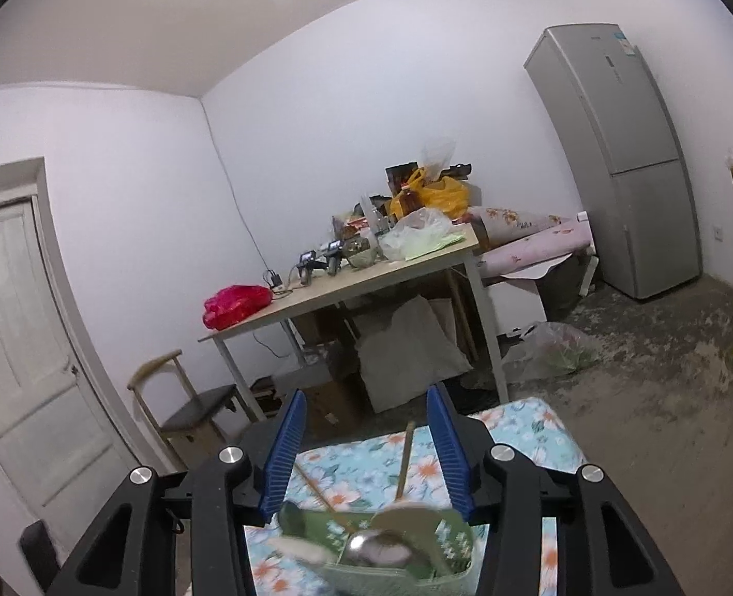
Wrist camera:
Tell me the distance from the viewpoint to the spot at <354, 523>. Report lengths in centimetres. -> Roughly 24.5 centimetres.
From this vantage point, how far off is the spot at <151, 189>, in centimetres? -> Roughly 170.3 centimetres.
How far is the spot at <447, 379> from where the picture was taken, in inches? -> Roughly 61.0 inches.
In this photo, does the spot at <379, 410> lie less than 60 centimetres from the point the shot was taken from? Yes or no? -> No.
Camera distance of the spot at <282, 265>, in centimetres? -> Roughly 253.8 centimetres.
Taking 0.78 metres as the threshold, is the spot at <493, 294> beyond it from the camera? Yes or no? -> Yes.
